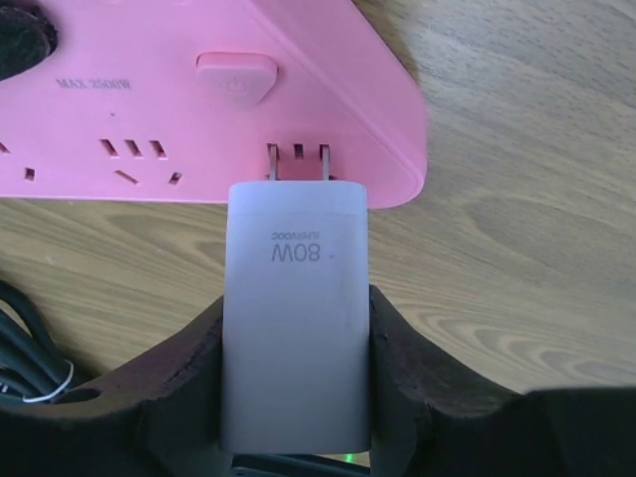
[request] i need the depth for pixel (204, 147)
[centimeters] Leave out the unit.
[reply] 12.4
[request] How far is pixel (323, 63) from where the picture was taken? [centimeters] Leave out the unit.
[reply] 10.3
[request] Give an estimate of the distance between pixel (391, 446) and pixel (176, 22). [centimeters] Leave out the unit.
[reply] 8.1
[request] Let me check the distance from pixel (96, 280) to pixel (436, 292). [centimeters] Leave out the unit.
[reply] 15.3
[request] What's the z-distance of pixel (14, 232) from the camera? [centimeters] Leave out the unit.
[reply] 21.0
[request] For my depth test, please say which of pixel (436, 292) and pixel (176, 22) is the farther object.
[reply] pixel (436, 292)
